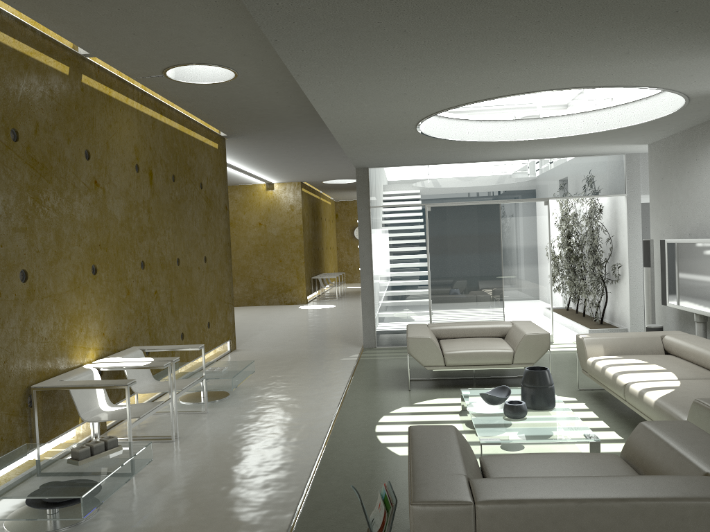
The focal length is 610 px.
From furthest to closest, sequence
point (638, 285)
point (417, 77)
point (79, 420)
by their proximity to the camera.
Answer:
point (638, 285) > point (79, 420) > point (417, 77)

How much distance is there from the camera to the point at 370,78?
13.8 ft

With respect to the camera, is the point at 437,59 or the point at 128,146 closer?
the point at 437,59

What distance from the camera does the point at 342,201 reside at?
24332 millimetres

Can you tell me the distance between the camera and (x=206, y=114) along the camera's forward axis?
7.82 meters

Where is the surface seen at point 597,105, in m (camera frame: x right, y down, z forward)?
(2.66, -1.76, 6.75)

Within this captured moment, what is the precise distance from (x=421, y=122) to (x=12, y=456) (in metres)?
4.24

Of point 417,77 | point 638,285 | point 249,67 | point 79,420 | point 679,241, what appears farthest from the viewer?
point 638,285

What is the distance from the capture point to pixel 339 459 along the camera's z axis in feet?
14.8

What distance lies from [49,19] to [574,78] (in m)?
3.83

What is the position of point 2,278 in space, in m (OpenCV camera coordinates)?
(-2.38, 0.09, 4.15)

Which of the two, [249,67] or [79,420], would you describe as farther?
[249,67]

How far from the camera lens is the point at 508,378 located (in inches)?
269

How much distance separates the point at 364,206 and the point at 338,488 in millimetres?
5710

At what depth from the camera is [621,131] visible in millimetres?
6923

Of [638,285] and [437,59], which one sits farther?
[638,285]

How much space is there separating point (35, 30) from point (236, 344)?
6318 mm

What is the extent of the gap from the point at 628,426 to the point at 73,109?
17.3 feet

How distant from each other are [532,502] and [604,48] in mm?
2776

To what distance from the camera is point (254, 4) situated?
2838mm

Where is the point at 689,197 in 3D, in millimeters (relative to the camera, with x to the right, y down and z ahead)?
(3764, -768, 6919)

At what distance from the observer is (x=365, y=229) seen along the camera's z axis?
9202mm

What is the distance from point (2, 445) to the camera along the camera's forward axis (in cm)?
408
